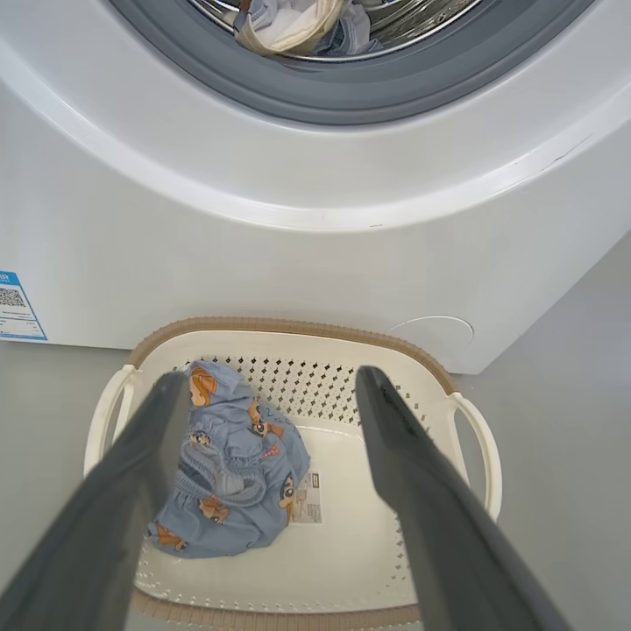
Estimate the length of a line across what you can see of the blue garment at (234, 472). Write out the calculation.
Physical size ≈ 14.8 cm
Opposite edges: (214, 557), (254, 390)
Size in pixels = √((254 − 214)² + (557 − 390)²) = 172 px
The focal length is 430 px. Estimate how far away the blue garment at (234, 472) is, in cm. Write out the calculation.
Distance from the camera = focal length × physical size ÷ size in pixels = 430 × 14.8 ÷ 172 = 37.0 cm
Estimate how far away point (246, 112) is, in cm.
27.1
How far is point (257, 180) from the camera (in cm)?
31.1
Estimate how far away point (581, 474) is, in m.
0.485
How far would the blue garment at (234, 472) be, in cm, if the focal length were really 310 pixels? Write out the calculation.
Distance from the camera = focal length × physical size ÷ size in pixels = 310 × 14.8 ÷ 172 = 26.7 cm
